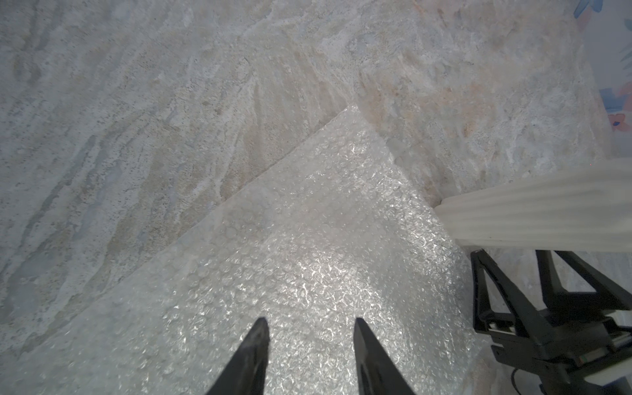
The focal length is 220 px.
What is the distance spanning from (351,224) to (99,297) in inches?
8.82

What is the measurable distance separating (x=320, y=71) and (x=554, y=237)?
10.12 inches

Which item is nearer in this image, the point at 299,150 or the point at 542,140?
the point at 299,150

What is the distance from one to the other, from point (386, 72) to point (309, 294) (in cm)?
26.7

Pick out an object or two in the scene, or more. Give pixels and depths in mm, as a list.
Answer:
- flat bubble wrap (307, 239): 224 mm

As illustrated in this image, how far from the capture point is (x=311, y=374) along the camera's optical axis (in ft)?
0.67

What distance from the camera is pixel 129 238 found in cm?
18.5

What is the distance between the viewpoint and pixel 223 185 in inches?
8.30

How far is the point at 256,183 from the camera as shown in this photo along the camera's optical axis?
0.718ft

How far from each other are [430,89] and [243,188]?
27.4 cm

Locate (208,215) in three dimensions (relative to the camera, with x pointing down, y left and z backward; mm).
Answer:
(13, 95, -203)

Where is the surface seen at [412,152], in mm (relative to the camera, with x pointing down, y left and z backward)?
(-56, -125, -274)

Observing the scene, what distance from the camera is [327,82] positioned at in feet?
0.85

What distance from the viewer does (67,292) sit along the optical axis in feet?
0.56

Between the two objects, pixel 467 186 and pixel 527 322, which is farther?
pixel 467 186

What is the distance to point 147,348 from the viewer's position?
0.581ft

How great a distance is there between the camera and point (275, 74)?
0.795 feet

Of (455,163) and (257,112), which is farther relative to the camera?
(455,163)
